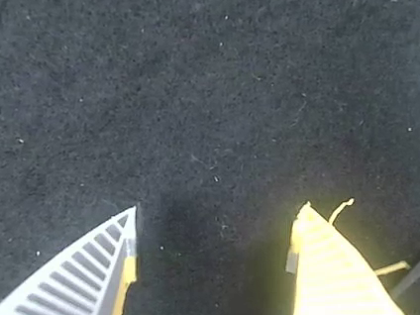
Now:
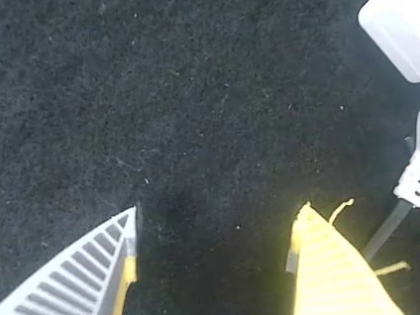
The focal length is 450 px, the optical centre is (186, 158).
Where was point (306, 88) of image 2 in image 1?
[379, 107]
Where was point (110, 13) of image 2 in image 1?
[202, 12]
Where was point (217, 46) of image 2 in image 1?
[300, 56]
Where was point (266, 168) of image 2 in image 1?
[331, 180]
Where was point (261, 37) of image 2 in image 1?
[343, 52]
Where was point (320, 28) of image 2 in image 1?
[401, 50]
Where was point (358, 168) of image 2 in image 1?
[418, 190]
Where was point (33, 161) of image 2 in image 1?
[111, 147]
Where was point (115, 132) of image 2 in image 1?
[192, 128]
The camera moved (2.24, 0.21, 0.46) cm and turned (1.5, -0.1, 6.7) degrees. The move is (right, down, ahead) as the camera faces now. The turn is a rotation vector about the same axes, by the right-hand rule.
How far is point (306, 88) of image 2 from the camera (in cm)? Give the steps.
Match in image 1: (379, 107)
Lens distortion: small
With the camera's turn undone = (379, 107) rotated by (-1.5, 0.1, -6.7) degrees = (373, 97)
Parallax in x = 373 - 306 = 67 px
Pixels from centre = 373 - 186 = 187 px
Depth = (focal length × move right - pixels from centre × move ahead) / parallax = (450 × 2.24 - 187 × 0.46) / 67 = (1008 - 86.02) / 67 = 921.98 / 67 = 13.8 cm
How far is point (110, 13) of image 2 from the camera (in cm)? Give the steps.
Match in image 1: (202, 12)
Lens distortion: small
With the camera's turn undone = (202, 12) rotated by (-1.5, 0.1, -6.7) degrees = (186, 24)
Parallax in x = 186 - 110 = 76 px
Pixels from centre = 186 - 186 = 0 px
Depth = (focal length × move right - pixels from centre × move ahead) / parallax = (450 × 2.24 - 0 × 0.46) / 76 = (1008 - 0) / 76 = 1008 / 76 = 13.3 cm
